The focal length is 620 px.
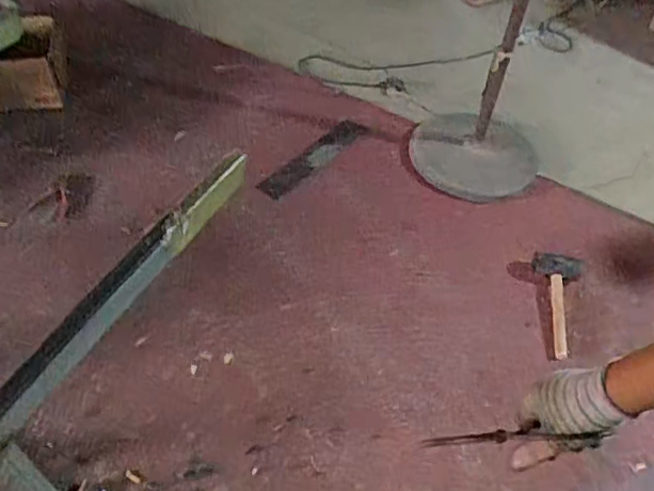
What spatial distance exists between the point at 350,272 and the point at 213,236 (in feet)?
1.257

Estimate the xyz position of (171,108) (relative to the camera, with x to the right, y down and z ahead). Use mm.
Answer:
(-488, -430, 1941)

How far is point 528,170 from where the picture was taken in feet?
6.288

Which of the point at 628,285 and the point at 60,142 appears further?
the point at 60,142

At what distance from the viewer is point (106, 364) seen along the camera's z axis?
1504 millimetres

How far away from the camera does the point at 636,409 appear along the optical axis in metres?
0.579

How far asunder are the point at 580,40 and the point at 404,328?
1.318 m

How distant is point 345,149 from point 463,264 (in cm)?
52.6

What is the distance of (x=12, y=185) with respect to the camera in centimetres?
176.1

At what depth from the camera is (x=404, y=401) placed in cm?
149.9

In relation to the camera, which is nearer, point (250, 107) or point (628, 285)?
point (628, 285)

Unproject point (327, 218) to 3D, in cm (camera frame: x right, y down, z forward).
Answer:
(0.0, -7.8, 178.1)

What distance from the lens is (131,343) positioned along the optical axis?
151.0 centimetres

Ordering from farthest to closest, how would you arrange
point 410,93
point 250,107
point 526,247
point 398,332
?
point 410,93 > point 250,107 > point 526,247 > point 398,332

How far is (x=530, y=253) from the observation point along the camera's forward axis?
177.5 centimetres

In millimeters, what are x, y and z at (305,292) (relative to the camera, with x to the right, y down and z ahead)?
(-56, 125, 1627)

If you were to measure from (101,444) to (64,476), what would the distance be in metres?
0.100

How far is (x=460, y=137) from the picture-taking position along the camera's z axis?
1.994 meters

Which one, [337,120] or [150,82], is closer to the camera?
[150,82]

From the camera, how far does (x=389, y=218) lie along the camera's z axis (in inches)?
71.25

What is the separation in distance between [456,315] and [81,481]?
3.246 ft

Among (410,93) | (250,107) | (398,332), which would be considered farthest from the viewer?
(410,93)

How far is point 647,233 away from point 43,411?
175.4cm
